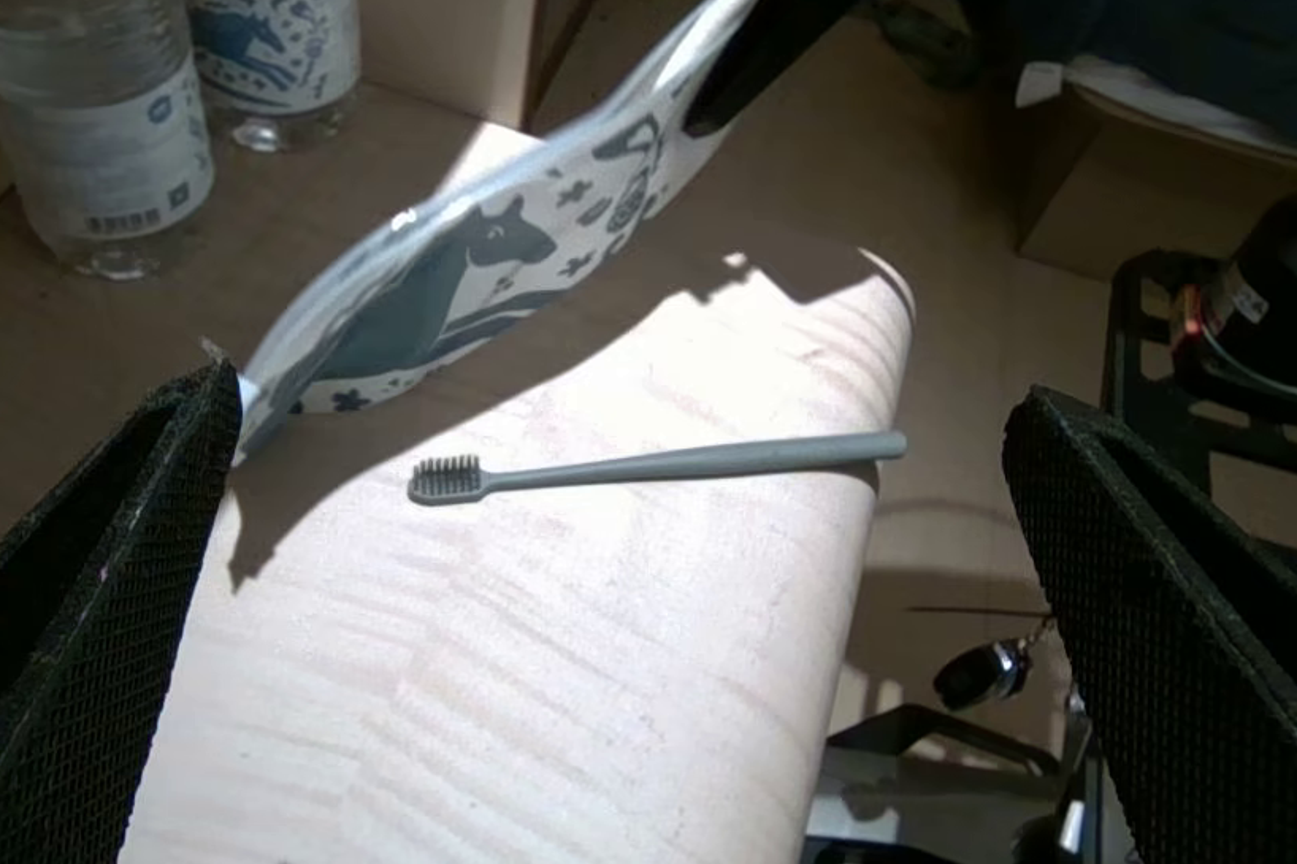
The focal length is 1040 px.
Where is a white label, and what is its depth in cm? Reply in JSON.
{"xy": [121, 156], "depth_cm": 34.2}
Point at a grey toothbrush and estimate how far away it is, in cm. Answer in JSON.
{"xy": [452, 481], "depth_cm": 34.9}
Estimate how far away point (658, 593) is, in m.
0.34
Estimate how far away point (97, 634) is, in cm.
8.5
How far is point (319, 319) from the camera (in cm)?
29.2
